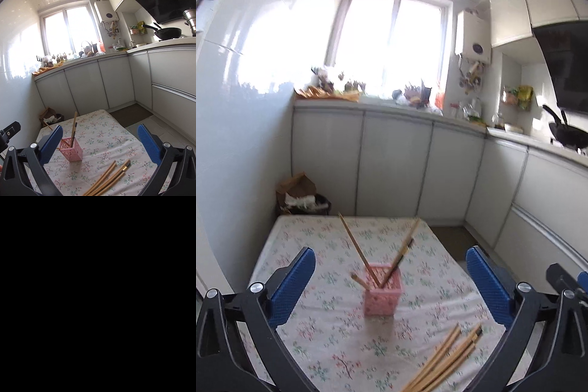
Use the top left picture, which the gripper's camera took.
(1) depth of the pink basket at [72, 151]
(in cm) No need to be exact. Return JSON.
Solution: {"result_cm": 32}
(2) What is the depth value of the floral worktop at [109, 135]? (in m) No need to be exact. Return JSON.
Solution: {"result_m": 0.46}
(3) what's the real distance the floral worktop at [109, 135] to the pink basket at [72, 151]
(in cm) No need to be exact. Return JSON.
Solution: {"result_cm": 22}
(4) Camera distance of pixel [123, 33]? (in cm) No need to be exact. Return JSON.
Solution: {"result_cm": 133}
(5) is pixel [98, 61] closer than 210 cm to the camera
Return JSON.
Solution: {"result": true}
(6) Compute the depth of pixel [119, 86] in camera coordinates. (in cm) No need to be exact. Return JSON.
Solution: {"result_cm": 116}
